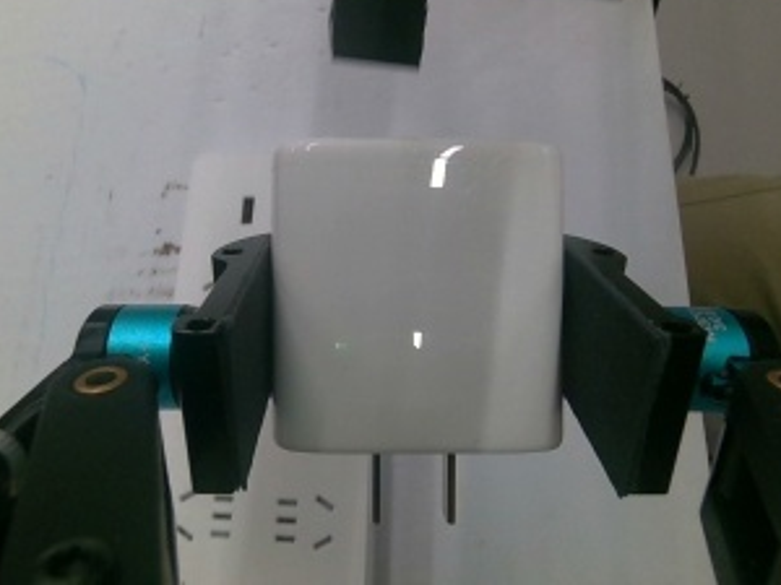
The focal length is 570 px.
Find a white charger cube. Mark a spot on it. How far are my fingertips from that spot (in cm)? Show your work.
Where the fingertips would meet: pixel (410, 310), depth ≈ 11.4 cm
White charger cube: pixel (417, 222), depth ≈ 9.0 cm
Forward = object depth - fingertip depth = 9.0 - 11.4 = -2.4 cm
Right of the fingertips ≈ -0.1 cm
Down from the fingertips ≈ -1.6 cm
Total distance = sqrt(forward^2 + right^2 + down^2) = sqrt((-2.4)^2 + (-0.1)^2 + (-1.6)^2) = 2.9 cm
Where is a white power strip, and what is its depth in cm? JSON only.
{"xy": [279, 534], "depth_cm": 20.9}
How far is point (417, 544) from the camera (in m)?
0.227
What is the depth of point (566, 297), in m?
0.095
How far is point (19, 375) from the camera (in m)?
0.271
